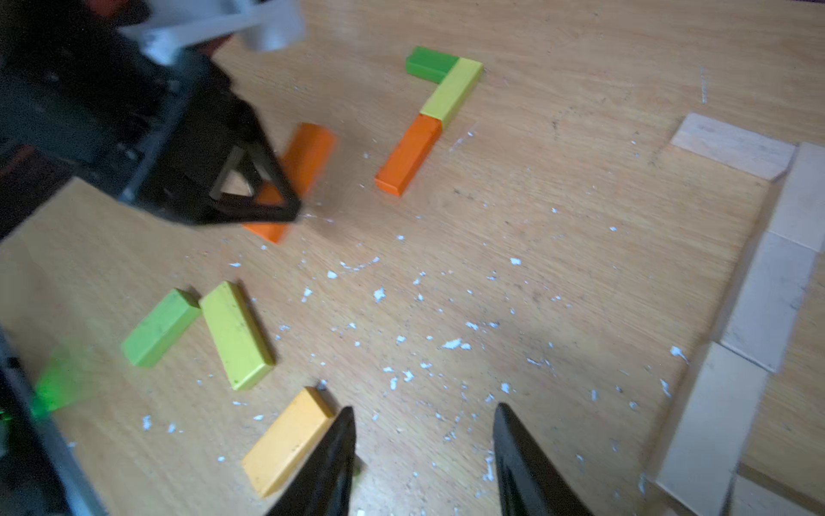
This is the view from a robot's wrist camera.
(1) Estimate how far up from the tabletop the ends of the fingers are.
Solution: 4.8 in.
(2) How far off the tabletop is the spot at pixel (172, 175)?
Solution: 5.7 in.
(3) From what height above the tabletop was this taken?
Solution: 9.0 in.
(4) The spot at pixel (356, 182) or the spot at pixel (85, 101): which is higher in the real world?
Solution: The spot at pixel (85, 101).
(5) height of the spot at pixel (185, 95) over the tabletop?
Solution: 6.3 in.
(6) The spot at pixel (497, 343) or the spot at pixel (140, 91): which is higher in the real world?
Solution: The spot at pixel (140, 91).
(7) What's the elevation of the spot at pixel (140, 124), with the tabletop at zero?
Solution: 6.3 in.
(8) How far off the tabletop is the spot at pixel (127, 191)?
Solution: 5.9 in.
